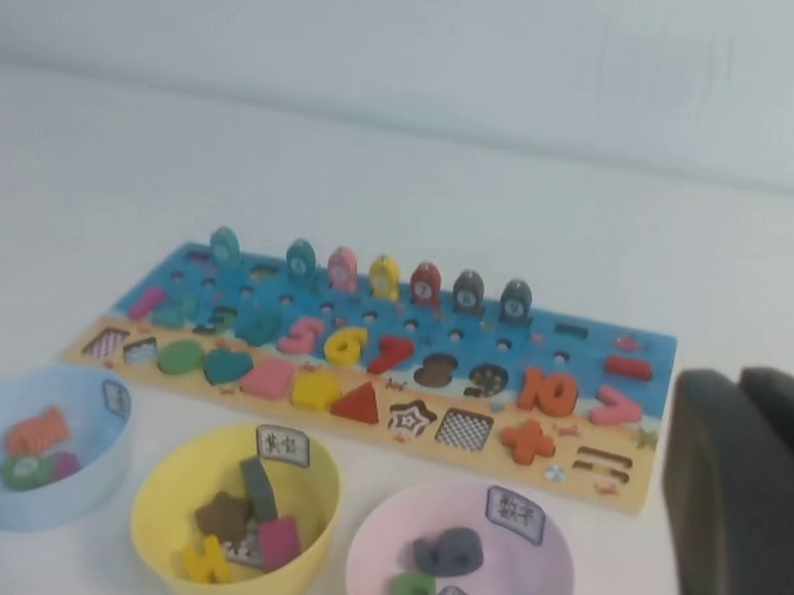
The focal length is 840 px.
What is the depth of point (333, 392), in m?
0.610
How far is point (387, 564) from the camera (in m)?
0.483
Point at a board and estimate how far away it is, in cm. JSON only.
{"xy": [630, 476], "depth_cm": 53.5}
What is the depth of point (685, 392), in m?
0.111
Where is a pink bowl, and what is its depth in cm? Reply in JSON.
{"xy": [384, 539], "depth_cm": 48.0}
